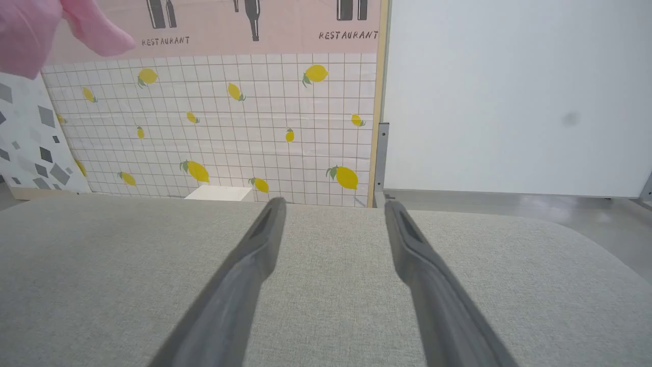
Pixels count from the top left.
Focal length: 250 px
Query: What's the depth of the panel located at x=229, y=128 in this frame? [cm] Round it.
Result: 90 centimetres
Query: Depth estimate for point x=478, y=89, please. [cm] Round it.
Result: 88 centimetres
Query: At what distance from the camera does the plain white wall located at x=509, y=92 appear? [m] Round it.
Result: 0.87 metres
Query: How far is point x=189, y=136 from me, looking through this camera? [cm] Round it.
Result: 94 centimetres
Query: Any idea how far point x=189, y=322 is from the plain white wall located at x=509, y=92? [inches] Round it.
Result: 44 inches
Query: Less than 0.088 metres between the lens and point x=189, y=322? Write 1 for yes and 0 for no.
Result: 1
